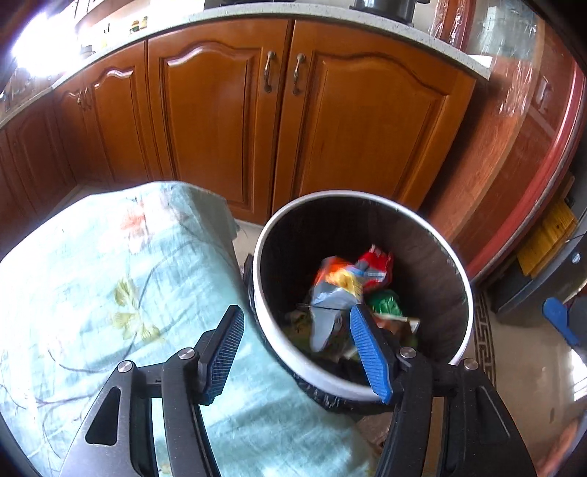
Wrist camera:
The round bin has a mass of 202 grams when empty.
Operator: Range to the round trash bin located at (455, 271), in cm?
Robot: Its depth is about 19 cm.
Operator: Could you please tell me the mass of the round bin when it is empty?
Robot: 202 grams
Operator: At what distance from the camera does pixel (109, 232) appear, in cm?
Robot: Roughly 20 cm.
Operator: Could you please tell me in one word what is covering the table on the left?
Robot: Tablecloth
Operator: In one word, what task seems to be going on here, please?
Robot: Disposal
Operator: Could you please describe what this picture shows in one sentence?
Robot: A gripper with blue-tipped fingers is over a round bin holding colorful wrappers, beside a table with a pale floral cloth and in front of brown wooden cabinets.
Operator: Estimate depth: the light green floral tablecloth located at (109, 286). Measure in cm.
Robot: About 16 cm.
